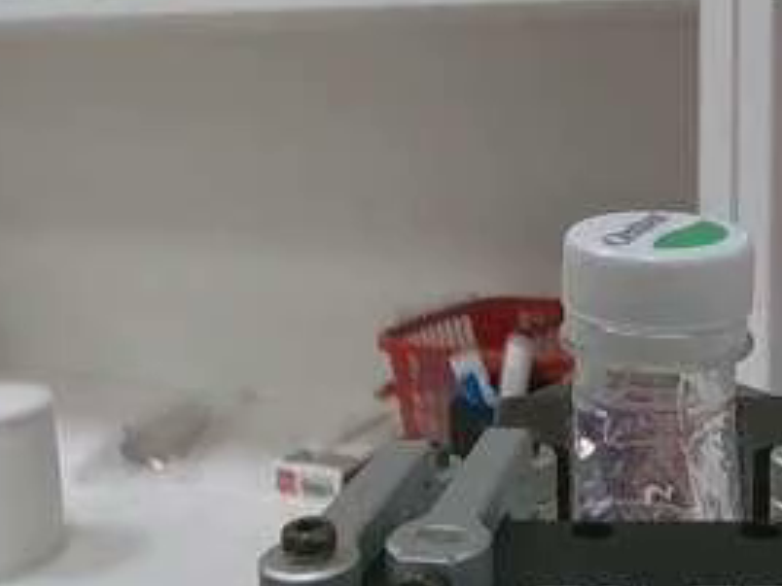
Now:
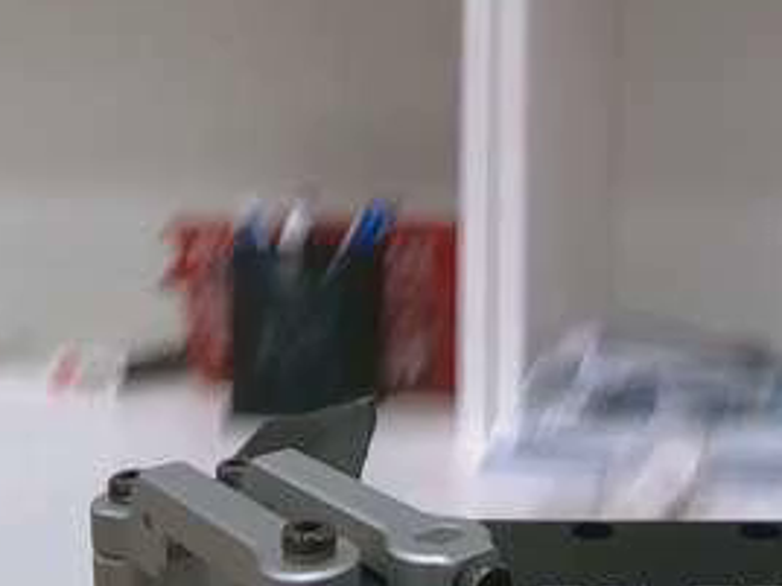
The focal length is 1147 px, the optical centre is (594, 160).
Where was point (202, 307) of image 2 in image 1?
[419, 424]
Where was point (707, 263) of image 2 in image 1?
out of view
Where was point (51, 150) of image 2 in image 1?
[263, 208]
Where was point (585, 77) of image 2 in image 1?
out of view
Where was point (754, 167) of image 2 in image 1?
out of view
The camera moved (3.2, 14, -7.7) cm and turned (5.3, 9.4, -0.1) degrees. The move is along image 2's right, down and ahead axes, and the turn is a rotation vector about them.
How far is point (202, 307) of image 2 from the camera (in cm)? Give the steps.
Same point in image 1: (419, 424)
Lens distortion: small
Without the rotation = (419, 424) rotated by (-5.3, -9.4, 0.1) degrees = (211, 552)
Shift in y = 552 - 307 = 245 px
Pixels from centre = 552 - 160 = 392 px
Depth = (focal length * move down - pixels from centre * move ahead) / shift = (1147 * 14 - 392 * (-7.7)) / 245 = (16058 - (-3018.4)) / 245 = 19076.4 / 245 = 77.9 cm
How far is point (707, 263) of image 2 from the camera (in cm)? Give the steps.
Same point in image 1: out of view, so can't triangulate
Depth by eye: about 86.8 cm
